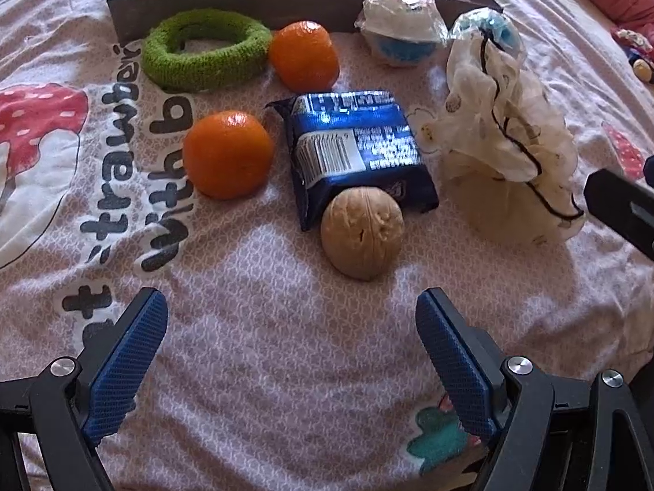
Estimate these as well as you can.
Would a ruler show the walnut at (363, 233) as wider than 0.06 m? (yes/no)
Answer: No.
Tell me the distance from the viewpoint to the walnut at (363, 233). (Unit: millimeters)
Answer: 125 mm.
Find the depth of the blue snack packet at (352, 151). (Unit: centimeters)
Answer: 14.5 cm.
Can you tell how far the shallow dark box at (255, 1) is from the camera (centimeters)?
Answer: 20.4 cm.
